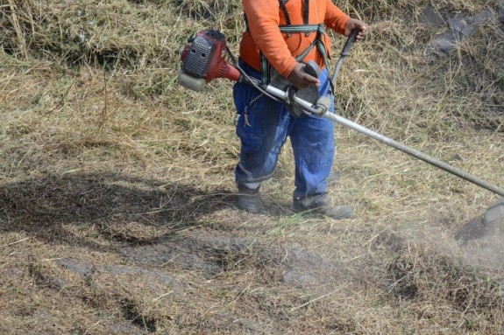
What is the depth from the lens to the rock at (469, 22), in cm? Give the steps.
Edges: (449, 30), (492, 11)
True size across the line of sight ≈ 35.1 cm
Size in pixels = √((492 - 449)² + (30 - 11)²) = 47 px
Focal length ≈ 1560 px
Distance from the camera = focal length · true size / size in pixels = 1560 · 35.1 / 47 = 1165.0 cm
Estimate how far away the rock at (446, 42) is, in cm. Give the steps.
Edges: (430, 48), (459, 36)
True size across the line of sight ≈ 23.5 cm
Size in pixels = √((459 - 430)² + (48 - 36)²) = 31 px
Distance from the camera = focal length · true size / size in pixels = 1560 · 23.5 / 31 = 1182.6 cm
